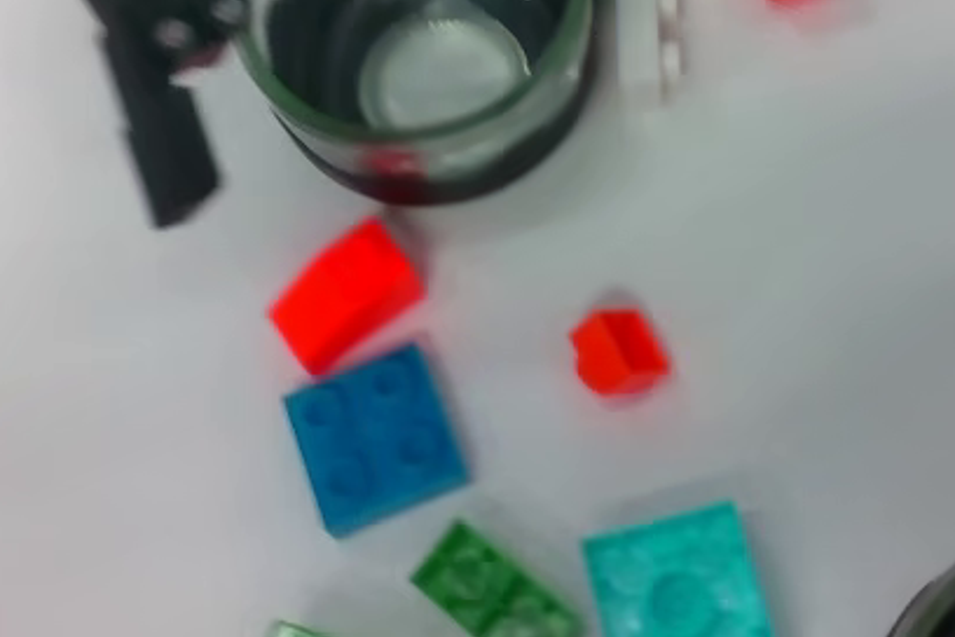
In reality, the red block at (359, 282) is 2cm wide.
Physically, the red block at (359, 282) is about 3cm in length.
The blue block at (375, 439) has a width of 3cm.
